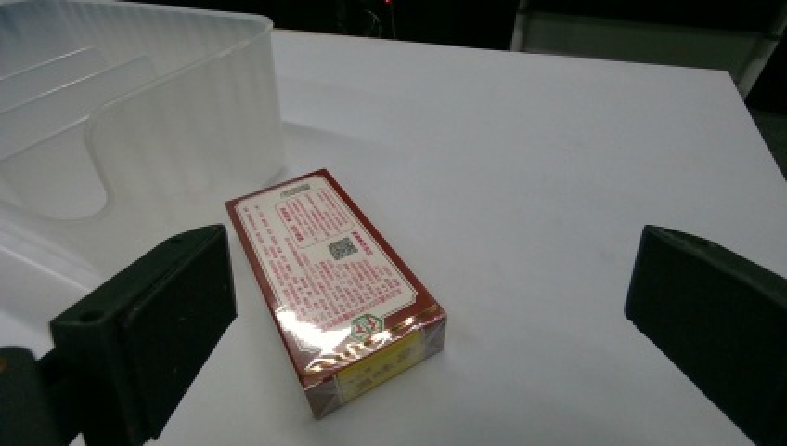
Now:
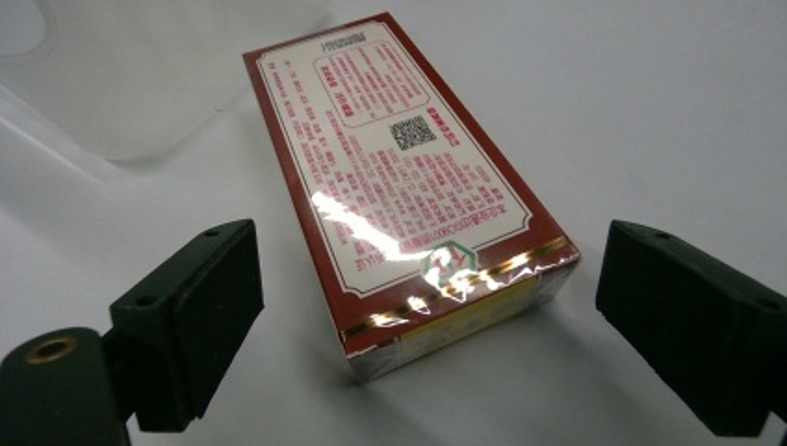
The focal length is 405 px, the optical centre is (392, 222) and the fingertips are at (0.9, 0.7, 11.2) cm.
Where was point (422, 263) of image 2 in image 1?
[349, 328]
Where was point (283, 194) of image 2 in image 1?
[257, 295]
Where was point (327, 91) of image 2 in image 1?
[285, 225]
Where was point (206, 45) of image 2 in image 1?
[198, 197]
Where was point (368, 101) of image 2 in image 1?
[313, 229]
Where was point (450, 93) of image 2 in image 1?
[366, 221]
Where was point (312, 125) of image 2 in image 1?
[276, 248]
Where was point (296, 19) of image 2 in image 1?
[259, 174]
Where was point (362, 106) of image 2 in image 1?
[309, 233]
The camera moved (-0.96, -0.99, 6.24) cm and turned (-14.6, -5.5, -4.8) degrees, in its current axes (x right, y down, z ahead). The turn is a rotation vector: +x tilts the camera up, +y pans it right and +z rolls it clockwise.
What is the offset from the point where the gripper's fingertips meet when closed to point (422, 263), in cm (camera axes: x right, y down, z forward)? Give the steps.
Same point in image 1: (349, 328)
Lens distortion: small
With the camera's turn undone = (349, 328) rotated by (14.6, 5.5, 4.8) degrees = (385, 220)
Disparity in y = 220 − 263 = -43 px
Pixels from centre = 220 − 222 = -2 px
Depth = (focal length × move down − pixels from centre × move ahead) / disparity = (405 × (-0.99) − (-2) × 6.24) / (-43) = (-400.95 − (-12.48)) / (-43) = -388.47 / (-43) = 9.0 cm
Right of the camera = (x − centre x) × depth / focal length = (422 − 392) × 9.0 / 405 = 0.7 cm
Down from the camera = (y − centre y) × depth / focal length = (263 − 222) × 9.0 / 405 = 0.9 cm
From the fingertips = (right, down, depth) − fingertips = (0.7, 0.9, 9.0) − (0.9, 0.7, 11.2) = (-0.2, 0.2, -2.2) cm
Between the fingers? yes
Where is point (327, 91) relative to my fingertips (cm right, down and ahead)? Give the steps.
Same point in image 1: (285, 225)
Lens distortion: small
With the camera's turn undone = (285, 225) rotated by (14.6, 5.5, 4.8) degrees = (327, 113)
Disparity in y = 113 − 91 = 22 px
Pixels from centre = 113 − 222 = -109 px
Depth = (focal length × move down − pixels from centre × move ahead) / disparity = (405 × (-0.99) − (-109) × 6.24) / 22 = (-400.95 − (-680.16)) / 22 = 279.21 / 22 = 12.7 cm
Right of the camera = (x − centre x) × depth / focal length = (327 − 392) × 12.7 / 405 = -2.0 cm
Down from the camera = (y − centre y) × depth / focal length = (91 − 222) × 12.7 / 405 = -4.1 cm
From the fingertips = (right, down, depth) − fingertips = (-2.0, -4.1, 12.7) − (0.9, 0.7, 11.2) = (-2.9, -4.8, 1.5) cm
Between the fingers? no
